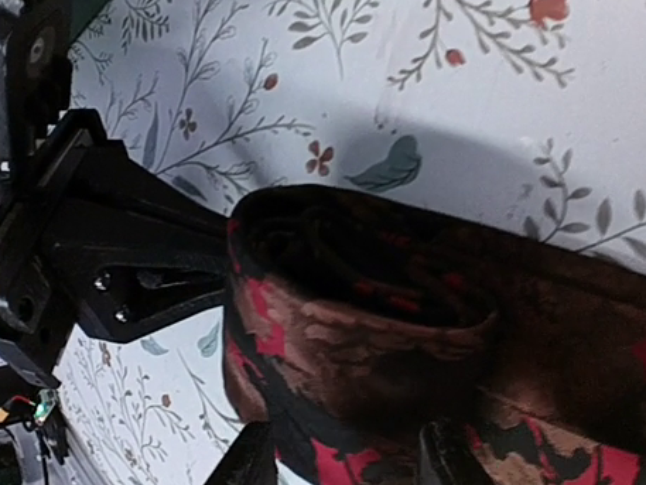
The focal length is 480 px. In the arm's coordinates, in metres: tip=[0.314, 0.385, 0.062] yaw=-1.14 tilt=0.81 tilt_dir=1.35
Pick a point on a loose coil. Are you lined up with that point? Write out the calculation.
Loose coil: at (352, 324)
Where the gripper would land, going straight down: (373, 425)
Error right in the picture: about -0.003 m
Error up in the picture: about 0.025 m
Picture right, in the arm's axes = (cos(yaw), sin(yaw)) = (cos(-1.14), sin(-1.14)) = (0.418, -0.909)
Picture up, in the arm's axes = (-sin(yaw), cos(yaw)) = (0.909, 0.418)
Move = error right * picture right + error up * picture up = -0.003 * (0.418, -0.909) + 0.025 * (0.909, 0.418) = (0.021, 0.013) m
Goal = tip + move = (0.314, 0.385) + (0.021, 0.013) = (0.335, 0.398) m
Distance to move = sqrt(0.021^2 + 0.013^2) = 0.025 m
Lined up (within 0.02 m)? 0.025 >= 0.02, so no
